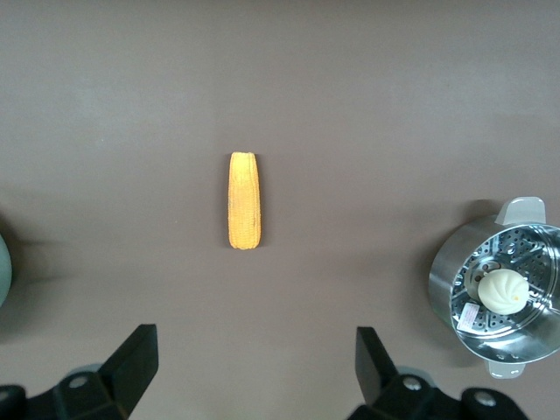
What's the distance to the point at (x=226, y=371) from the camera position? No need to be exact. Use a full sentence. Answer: From the look of it, the point at (x=226, y=371) is 62 cm from the camera.
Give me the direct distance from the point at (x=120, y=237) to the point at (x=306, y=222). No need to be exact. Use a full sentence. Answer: The Euclidean distance from the point at (x=120, y=237) to the point at (x=306, y=222) measures 31 cm.
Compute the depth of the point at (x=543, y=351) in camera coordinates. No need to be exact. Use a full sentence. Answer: From the lens, the point at (x=543, y=351) is about 56 cm away.
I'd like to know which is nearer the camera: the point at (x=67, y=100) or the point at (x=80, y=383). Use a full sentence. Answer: Between the point at (x=67, y=100) and the point at (x=80, y=383), the one more in the foreground is the point at (x=80, y=383).
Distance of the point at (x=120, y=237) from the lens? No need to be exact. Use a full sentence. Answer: In this image, the depth of the point at (x=120, y=237) is roughly 57 cm.
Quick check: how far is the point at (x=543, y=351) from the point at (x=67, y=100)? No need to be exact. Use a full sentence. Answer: The direct distance between the point at (x=543, y=351) and the point at (x=67, y=100) works out to 87 cm.
